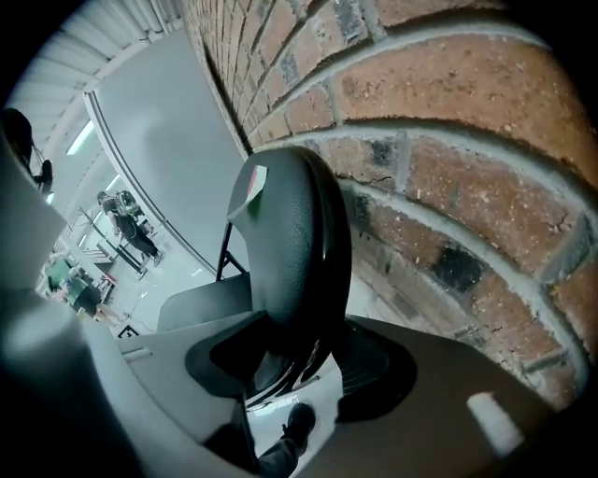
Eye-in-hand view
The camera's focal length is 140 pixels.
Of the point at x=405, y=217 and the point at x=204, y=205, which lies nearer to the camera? The point at x=405, y=217.
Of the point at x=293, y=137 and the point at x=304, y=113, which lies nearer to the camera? The point at x=304, y=113.
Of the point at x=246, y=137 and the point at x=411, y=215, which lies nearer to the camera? The point at x=411, y=215.
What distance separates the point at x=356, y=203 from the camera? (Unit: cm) 15.9 cm.
